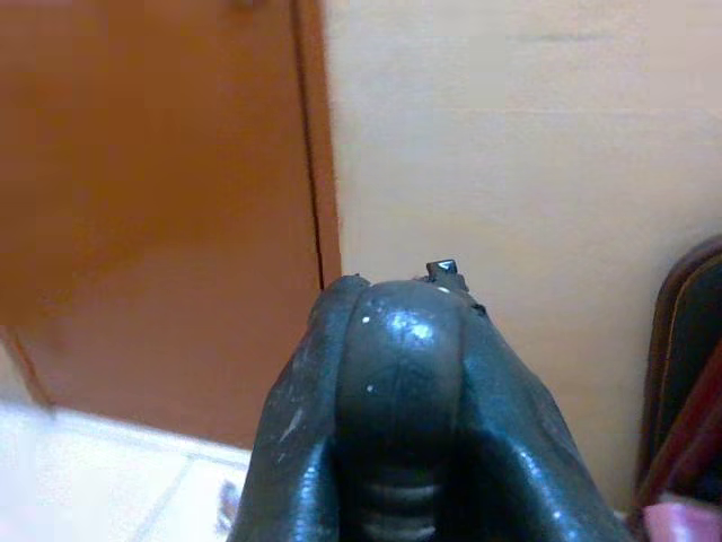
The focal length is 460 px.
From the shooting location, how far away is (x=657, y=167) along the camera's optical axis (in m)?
0.499

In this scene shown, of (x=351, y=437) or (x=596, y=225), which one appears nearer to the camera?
(x=351, y=437)

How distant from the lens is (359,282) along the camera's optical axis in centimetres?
7.8

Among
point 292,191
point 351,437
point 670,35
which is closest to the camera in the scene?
point 351,437

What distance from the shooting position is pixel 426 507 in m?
0.060

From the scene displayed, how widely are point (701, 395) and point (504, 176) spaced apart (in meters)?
0.334

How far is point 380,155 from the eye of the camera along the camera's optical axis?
0.581 m

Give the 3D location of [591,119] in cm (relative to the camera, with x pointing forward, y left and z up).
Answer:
(49.2, -24.9, 15.7)

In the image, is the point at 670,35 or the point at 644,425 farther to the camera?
the point at 644,425

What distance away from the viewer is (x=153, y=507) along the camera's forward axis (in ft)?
3.260

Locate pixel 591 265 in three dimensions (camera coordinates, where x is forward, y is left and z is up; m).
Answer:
(0.571, -0.289, -0.001)

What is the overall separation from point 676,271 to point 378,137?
0.388m

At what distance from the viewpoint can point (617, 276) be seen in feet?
1.861

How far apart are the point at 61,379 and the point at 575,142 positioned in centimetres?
110.5

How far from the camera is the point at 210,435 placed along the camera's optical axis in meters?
0.951

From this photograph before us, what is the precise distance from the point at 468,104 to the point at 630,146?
180mm

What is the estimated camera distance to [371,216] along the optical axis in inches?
24.85

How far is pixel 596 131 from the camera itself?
1.632 ft

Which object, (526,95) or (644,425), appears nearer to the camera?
(526,95)

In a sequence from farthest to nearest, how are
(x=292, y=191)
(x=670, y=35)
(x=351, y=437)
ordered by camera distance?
1. (x=292, y=191)
2. (x=670, y=35)
3. (x=351, y=437)

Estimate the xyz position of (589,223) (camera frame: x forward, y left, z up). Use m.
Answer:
(0.547, -0.274, 0.050)

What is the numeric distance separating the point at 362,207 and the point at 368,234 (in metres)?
0.042

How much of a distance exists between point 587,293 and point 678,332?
0.107m
